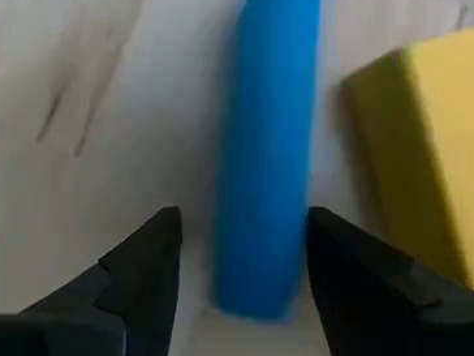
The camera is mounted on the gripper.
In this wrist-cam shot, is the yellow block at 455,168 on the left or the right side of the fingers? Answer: Right for the yellow block at 455,168.
